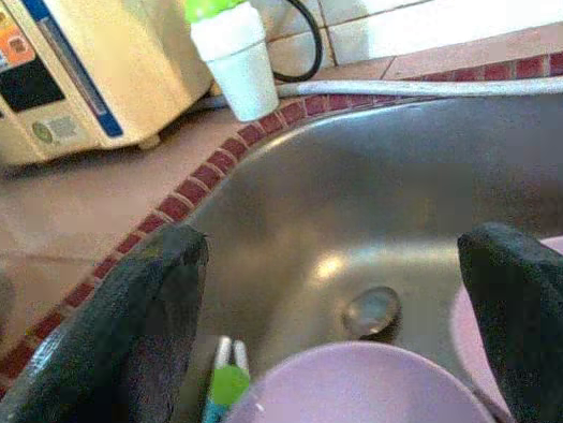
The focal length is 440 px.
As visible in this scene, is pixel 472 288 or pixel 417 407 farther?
pixel 417 407

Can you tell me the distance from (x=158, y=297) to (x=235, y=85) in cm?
28.4

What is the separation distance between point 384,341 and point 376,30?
0.845ft

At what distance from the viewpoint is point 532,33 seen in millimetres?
305

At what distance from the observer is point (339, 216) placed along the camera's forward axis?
1.173ft

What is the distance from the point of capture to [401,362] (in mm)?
238

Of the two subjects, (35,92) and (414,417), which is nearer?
(414,417)

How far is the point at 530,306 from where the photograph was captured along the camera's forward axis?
72 millimetres

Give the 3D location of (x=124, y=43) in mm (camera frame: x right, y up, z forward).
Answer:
(-113, 122, 314)

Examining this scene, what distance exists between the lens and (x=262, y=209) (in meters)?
0.333

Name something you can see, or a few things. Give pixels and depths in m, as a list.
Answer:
- drain (371, 308): 0.339 m

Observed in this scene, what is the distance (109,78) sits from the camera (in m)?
0.310

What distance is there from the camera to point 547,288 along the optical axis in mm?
68

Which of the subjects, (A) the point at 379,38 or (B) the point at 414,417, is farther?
(A) the point at 379,38

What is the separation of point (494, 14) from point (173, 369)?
1.171ft

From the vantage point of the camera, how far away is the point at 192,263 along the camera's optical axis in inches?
3.40

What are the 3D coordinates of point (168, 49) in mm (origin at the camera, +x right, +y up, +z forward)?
(-91, 132, 352)

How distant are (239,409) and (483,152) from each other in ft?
0.752
